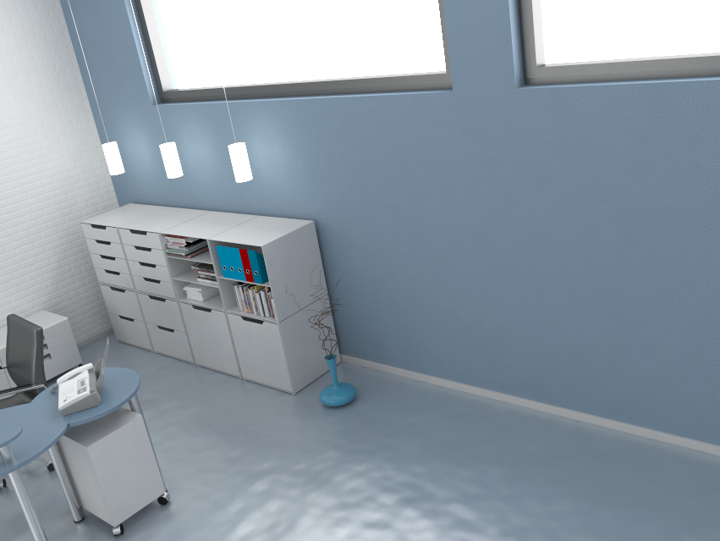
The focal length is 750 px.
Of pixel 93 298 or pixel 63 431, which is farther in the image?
pixel 93 298

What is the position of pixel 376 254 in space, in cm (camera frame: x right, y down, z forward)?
(12, -11, 513)

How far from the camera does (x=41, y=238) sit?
6.49m

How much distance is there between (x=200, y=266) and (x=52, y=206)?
1827 millimetres

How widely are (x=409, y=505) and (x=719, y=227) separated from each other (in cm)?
214

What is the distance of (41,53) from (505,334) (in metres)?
4.50

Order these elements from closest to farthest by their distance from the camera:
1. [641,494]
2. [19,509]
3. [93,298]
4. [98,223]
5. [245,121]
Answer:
[641,494] → [19,509] → [245,121] → [98,223] → [93,298]

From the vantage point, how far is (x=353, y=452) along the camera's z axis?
4.61 metres

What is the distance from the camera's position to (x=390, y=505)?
13.4 feet

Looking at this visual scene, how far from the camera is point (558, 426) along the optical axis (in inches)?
178

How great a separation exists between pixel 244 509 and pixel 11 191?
3596 millimetres

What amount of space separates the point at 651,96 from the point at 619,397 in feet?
5.68

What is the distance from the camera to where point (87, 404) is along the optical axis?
4067mm

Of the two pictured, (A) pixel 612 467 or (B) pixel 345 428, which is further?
(B) pixel 345 428

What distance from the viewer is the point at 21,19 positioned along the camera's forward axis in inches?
243

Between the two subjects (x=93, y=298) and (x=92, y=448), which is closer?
(x=92, y=448)

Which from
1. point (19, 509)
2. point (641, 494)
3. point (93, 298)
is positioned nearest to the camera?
point (641, 494)

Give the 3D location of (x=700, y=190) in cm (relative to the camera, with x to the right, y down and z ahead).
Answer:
(163, -38, 360)

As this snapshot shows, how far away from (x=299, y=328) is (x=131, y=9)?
2.84 meters

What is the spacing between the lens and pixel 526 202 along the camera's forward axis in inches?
167

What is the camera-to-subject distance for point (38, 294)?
21.4ft

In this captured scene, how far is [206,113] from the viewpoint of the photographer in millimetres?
5717

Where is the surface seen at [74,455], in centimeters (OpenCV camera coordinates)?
(-158, 103, 416)
